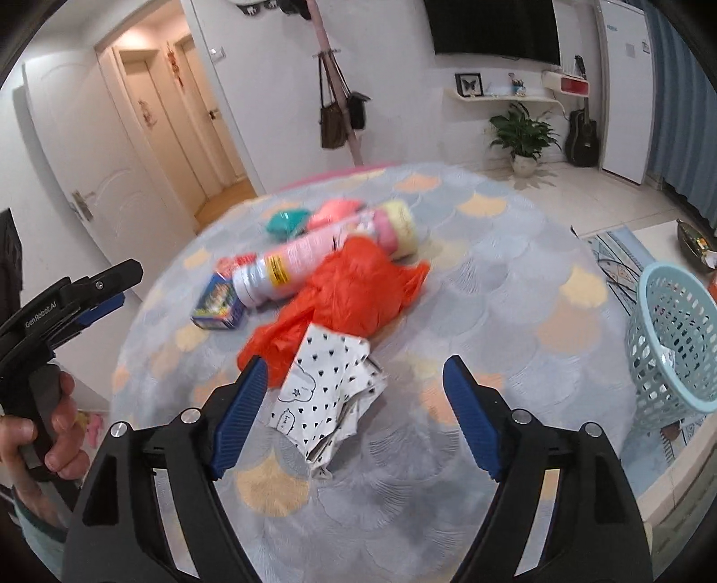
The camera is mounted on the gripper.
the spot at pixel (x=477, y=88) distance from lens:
52.5 in
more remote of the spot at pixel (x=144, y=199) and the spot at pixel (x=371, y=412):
the spot at pixel (x=144, y=199)
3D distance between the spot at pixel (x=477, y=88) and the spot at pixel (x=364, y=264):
75.9 in
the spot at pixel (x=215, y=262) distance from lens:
13.5 in
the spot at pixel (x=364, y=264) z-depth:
6.8 in
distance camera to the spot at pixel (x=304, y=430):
6.1 in
